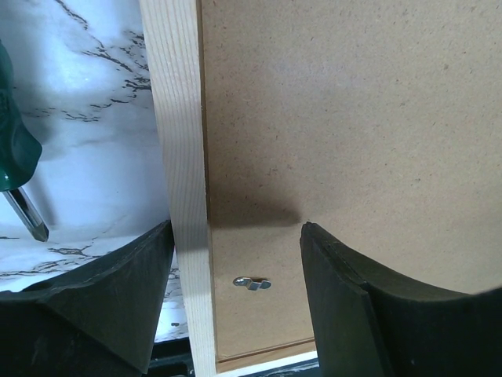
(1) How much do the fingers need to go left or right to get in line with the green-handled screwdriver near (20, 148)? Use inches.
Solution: 2.7 in to the left
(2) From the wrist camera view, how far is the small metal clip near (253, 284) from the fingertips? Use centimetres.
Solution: about 5.3 cm
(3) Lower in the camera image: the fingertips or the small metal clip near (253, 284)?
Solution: the small metal clip near (253, 284)
